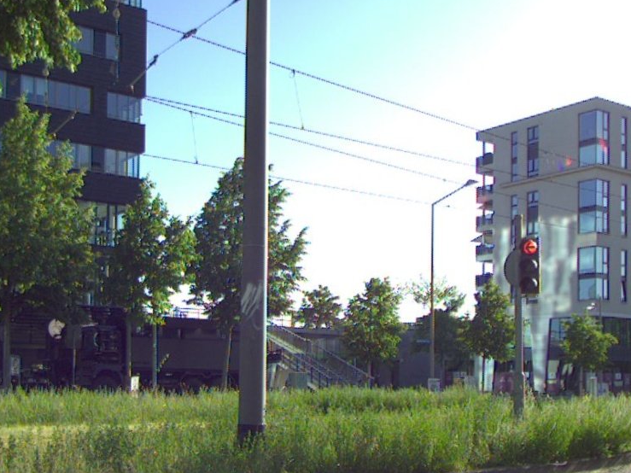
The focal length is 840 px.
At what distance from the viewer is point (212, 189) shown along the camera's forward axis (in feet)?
124

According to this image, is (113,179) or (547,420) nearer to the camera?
(547,420)

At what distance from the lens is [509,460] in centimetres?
1135

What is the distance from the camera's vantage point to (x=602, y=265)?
263ft

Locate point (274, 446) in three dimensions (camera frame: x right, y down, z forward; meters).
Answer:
(-0.48, 2.34, 9.65)

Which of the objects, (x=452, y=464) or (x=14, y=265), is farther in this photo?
(x=14, y=265)

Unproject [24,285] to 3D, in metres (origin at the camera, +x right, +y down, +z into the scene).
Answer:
(-11.21, 1.74, 31.22)

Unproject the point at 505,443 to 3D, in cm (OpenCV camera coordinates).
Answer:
(251, 268, 1159)

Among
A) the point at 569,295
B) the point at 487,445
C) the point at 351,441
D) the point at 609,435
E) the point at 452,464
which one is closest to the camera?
the point at 351,441

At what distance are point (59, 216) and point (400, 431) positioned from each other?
22009mm

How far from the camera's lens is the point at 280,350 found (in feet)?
223

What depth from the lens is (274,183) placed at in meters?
38.3

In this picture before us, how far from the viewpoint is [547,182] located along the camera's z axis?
8313cm

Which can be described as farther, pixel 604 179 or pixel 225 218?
pixel 604 179

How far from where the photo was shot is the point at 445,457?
10.5 m

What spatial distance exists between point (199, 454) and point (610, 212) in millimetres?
77460

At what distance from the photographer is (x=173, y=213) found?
2235 centimetres

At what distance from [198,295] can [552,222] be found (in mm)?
53095

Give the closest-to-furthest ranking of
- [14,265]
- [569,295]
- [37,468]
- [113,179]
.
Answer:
1. [37,468]
2. [14,265]
3. [113,179]
4. [569,295]

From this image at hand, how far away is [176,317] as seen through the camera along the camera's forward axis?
37829 mm

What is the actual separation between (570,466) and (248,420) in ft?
16.5

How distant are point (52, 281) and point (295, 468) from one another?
943 inches

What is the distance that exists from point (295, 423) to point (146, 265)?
11.6 m
